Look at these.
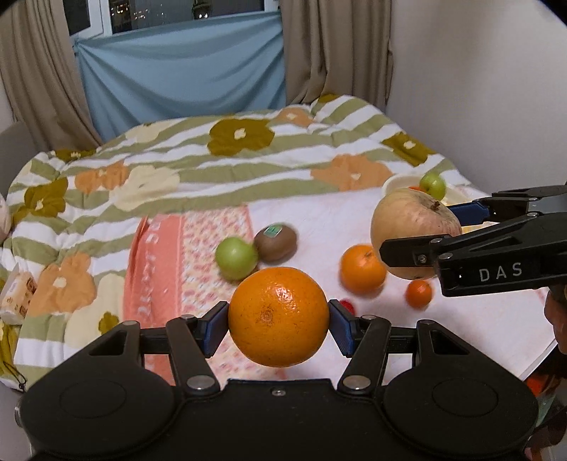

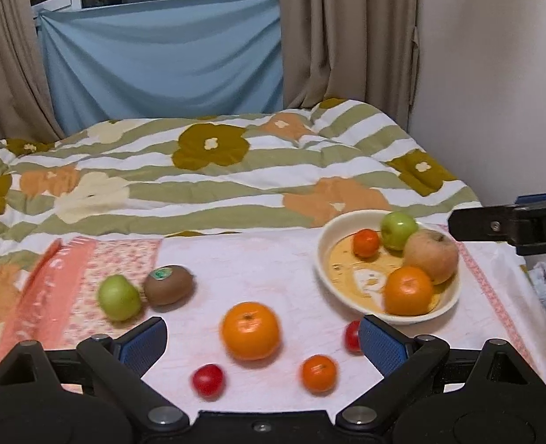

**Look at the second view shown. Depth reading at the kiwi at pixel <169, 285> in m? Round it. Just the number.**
0.35

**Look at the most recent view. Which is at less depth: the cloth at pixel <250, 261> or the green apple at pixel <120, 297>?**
green apple

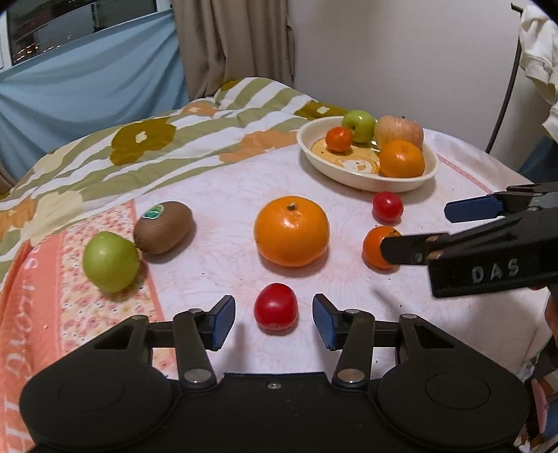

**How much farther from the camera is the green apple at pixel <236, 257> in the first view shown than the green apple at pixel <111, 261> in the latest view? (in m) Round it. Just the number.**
0.13

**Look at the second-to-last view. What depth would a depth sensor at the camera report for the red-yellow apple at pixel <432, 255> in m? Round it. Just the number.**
0.35

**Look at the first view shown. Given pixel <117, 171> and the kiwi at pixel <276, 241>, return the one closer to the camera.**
kiwi at pixel <276, 241>

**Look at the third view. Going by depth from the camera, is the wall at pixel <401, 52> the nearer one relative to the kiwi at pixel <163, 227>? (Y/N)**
N.

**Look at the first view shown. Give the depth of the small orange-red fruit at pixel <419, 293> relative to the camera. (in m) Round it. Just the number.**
0.28

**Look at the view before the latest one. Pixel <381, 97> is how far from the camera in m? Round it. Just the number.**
1.44

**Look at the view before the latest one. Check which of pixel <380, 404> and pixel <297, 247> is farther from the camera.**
pixel <297, 247>

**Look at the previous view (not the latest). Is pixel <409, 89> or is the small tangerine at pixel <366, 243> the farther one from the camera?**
pixel <409, 89>

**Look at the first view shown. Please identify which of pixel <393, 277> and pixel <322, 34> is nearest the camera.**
pixel <393, 277>

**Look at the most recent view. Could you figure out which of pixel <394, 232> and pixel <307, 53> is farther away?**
pixel <307, 53>

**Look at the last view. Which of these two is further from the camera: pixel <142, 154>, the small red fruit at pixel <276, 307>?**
pixel <142, 154>

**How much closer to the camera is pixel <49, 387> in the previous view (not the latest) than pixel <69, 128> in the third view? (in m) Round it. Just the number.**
0.89

